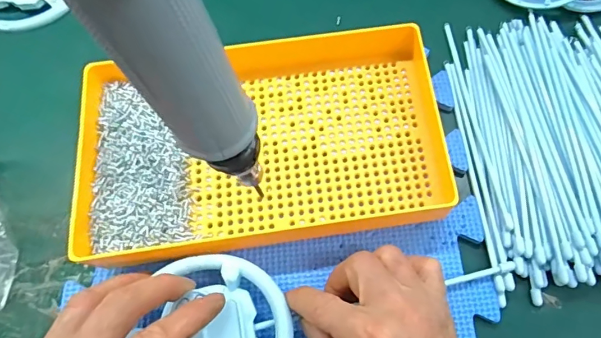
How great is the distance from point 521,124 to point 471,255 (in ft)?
0.364

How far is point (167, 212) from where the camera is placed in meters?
0.321

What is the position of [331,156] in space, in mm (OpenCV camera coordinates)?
(25, -9, 327)

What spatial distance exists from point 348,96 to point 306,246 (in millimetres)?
120

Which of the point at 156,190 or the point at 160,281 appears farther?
the point at 156,190

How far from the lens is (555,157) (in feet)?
0.996

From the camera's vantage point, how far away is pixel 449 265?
291 millimetres

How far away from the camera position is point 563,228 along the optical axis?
0.908 ft

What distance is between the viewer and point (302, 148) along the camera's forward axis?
0.335 metres

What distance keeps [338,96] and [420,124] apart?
6.7cm

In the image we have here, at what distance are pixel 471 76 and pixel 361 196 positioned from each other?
0.144 meters

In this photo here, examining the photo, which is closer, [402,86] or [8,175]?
[402,86]

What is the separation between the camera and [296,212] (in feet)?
1.034

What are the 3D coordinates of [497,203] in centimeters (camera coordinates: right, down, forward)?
(14.3, 2.5, 30.3)

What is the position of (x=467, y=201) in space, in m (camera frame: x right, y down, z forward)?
(0.123, 0.023, 0.308)

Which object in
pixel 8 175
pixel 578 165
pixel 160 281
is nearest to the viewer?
pixel 160 281

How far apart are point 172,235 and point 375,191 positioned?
0.459 feet

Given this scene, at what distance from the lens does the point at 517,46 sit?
0.346 m

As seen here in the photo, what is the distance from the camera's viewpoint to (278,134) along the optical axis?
0.342 metres

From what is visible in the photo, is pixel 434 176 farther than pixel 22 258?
No

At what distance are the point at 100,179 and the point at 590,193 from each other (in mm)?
340

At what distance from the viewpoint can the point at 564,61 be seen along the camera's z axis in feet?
1.104

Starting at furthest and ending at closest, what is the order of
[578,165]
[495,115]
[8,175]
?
[8,175] → [495,115] → [578,165]
